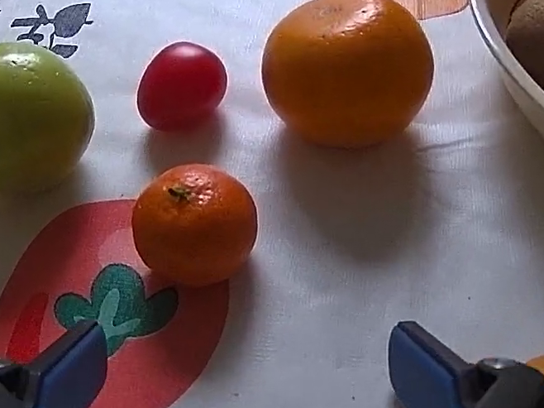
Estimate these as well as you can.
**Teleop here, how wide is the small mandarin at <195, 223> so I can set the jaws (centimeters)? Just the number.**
3.6

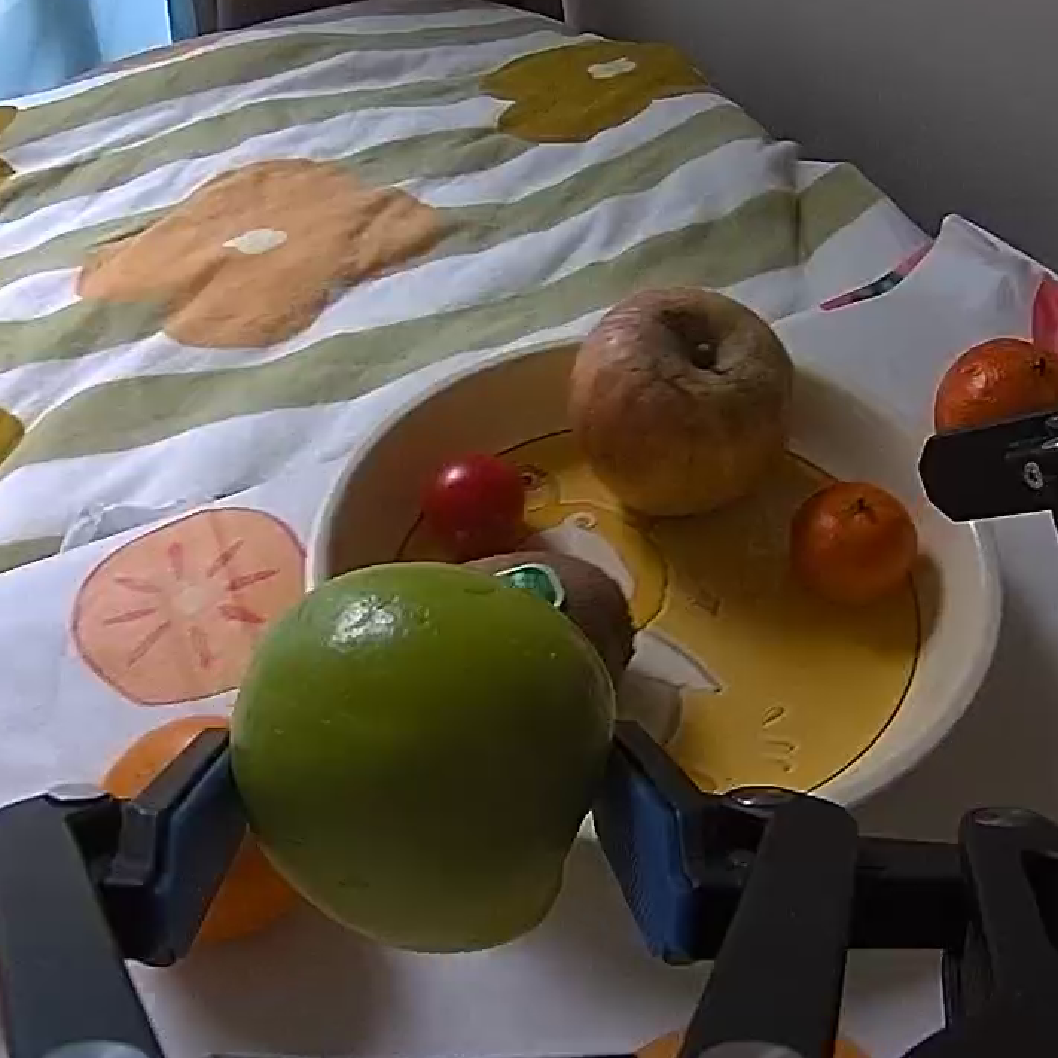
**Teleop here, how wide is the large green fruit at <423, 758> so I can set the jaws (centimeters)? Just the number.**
4.6

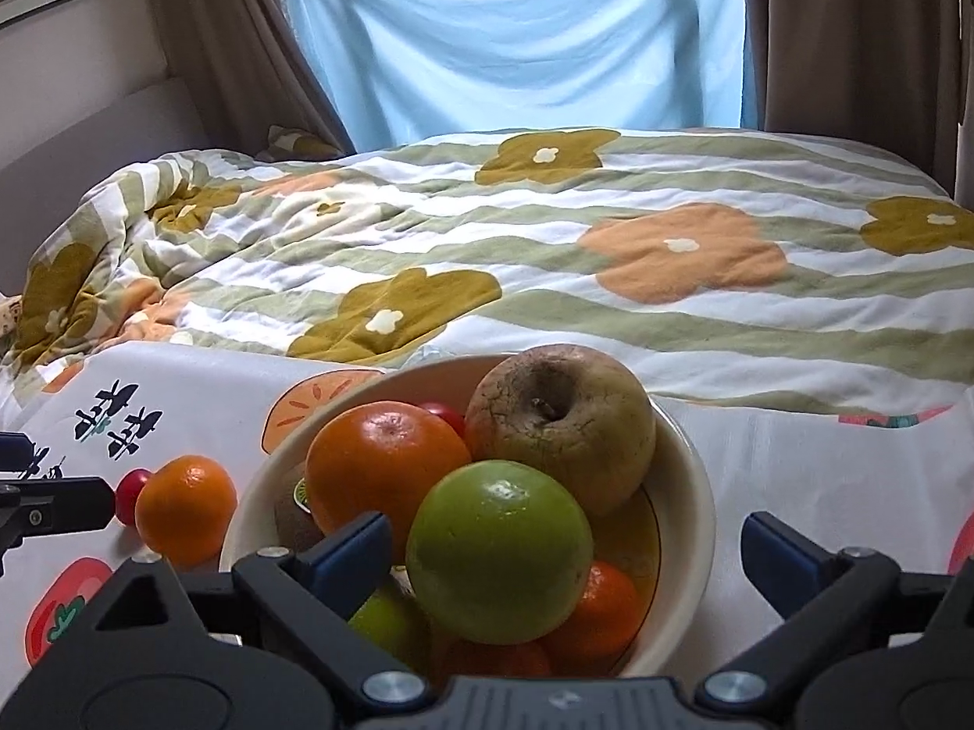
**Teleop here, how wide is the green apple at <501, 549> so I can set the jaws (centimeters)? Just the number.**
4.4

